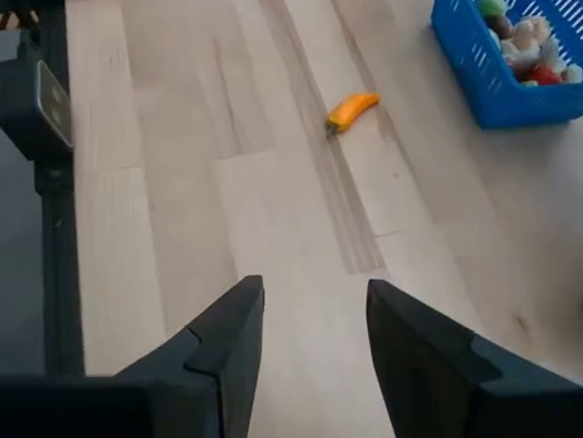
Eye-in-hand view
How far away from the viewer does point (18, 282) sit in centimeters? ~103.9 cm
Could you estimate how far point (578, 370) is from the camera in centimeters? ~25.1 cm
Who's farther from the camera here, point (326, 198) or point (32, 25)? Point (32, 25)
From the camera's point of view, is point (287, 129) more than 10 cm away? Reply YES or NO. YES
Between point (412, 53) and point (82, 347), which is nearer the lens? Point (82, 347)
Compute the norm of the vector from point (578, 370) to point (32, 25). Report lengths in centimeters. ~46.9 cm
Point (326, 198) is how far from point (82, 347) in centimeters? ~17.4 cm
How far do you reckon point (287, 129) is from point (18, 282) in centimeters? ~104.7 cm
